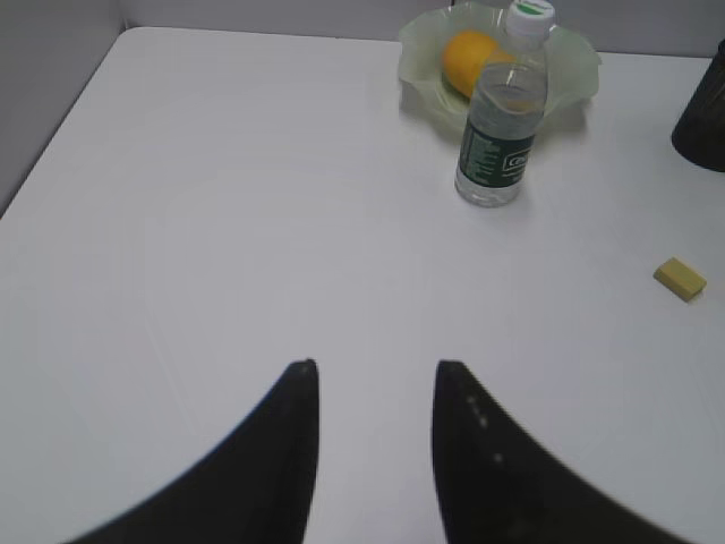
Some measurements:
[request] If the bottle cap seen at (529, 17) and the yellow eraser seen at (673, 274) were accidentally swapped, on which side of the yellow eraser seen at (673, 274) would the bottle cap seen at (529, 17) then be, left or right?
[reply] Right.
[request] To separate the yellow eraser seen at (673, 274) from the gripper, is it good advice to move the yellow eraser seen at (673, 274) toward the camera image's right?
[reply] Yes.
